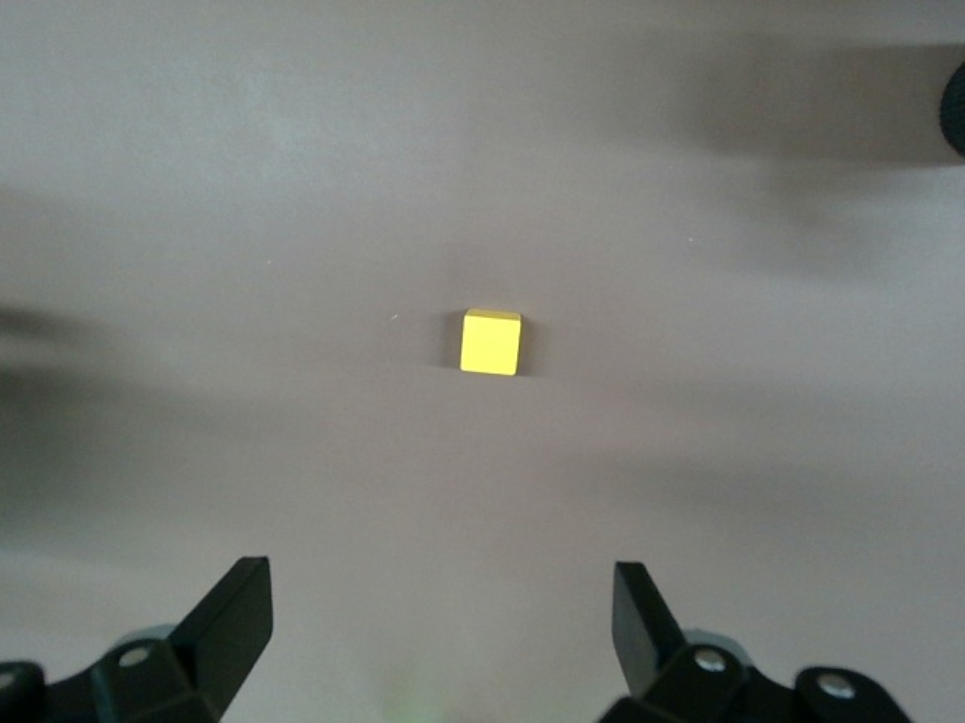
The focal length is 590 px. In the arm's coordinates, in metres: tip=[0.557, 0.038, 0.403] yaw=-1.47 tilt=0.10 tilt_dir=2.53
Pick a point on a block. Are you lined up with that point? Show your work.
Block: at (490, 344)
Going straight down, the gripper lands at: (498, 352)
Offset right in the image ~ -0.006 m
Offset up in the image ~ 0.008 m
Image right, in the arm's axes = (cos(yaw), sin(yaw)) = (cos(-1.47), sin(-1.47)) = (0.101, -0.995)
Image up, in the arm's axes = (-sin(yaw), cos(yaw)) = (0.995, 0.101)
Move = offset right * image right + offset up * image up = -0.006 * (0.101, -0.995) + 0.008 * (0.995, 0.101) = (0.007, 0.007) m
Target = tip + move = (0.557, 0.038) + (0.007, 0.007) = (0.564, 0.045) m
Length of the move = sqrt(0.007**2 + 0.007**2) = 0.010 m
Lined up (within 0.02 m)? 0.010 < 0.02, so yes
